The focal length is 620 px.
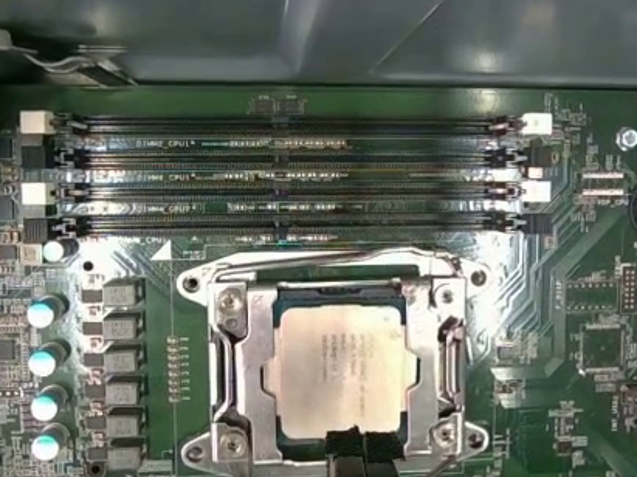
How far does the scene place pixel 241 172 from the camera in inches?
7.73

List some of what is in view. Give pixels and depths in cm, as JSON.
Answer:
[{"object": "socket", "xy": [234, 367], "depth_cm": 19.8}, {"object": "cpu", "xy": [343, 367], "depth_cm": 19.8}]

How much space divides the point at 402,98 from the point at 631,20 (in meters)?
0.08

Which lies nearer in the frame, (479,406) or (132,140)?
(132,140)

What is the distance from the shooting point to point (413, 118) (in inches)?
7.84

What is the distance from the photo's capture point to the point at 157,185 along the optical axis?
7.64 inches

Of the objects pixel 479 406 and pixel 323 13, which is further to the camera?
pixel 479 406

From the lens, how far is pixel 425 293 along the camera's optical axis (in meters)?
0.20

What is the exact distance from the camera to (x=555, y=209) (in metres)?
0.21

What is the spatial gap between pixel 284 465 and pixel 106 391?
0.06 meters

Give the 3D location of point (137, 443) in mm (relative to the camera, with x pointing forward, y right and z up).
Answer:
(200, -59, -66)

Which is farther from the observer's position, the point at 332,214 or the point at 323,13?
the point at 332,214

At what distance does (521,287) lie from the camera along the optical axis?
209 millimetres

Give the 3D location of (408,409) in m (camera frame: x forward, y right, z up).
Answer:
(0.202, 0.029, -0.056)

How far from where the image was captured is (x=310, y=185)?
19.8cm

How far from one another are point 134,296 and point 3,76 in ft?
0.25

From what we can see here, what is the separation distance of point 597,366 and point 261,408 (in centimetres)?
11.8

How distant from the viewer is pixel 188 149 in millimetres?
194
